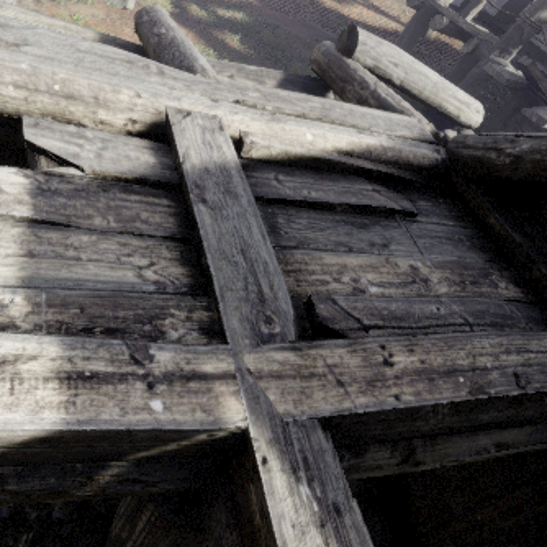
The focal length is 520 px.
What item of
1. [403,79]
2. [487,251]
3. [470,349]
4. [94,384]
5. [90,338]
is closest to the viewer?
[94,384]

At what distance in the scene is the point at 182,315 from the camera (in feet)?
7.86

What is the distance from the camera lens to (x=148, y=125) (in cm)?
336

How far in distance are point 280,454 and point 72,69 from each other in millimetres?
2577

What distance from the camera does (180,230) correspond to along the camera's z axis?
287cm

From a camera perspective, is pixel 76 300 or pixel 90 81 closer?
pixel 76 300

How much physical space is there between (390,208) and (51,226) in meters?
2.32

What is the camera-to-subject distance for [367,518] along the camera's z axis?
5254 mm

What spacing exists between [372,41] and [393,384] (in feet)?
15.8

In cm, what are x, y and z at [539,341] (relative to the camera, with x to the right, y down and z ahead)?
(153, 39, 306)

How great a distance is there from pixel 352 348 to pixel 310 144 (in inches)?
72.7

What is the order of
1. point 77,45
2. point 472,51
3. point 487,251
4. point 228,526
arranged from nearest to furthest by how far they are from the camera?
point 228,526, point 77,45, point 487,251, point 472,51

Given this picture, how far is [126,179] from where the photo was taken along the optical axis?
299cm

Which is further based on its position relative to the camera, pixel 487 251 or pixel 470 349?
pixel 487 251

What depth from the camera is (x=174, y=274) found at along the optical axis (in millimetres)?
2651

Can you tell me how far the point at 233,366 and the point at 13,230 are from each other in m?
1.24

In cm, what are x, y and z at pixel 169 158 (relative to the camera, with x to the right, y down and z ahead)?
(-65, -72, 323)

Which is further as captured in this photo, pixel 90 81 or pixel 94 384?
pixel 90 81

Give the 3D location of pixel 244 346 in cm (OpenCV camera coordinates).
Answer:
(-13, 32, 230)

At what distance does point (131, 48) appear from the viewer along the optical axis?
5.64 metres

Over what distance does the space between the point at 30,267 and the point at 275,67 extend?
39.3ft

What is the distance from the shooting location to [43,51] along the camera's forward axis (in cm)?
325

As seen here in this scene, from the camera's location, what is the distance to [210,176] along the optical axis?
3.05 m
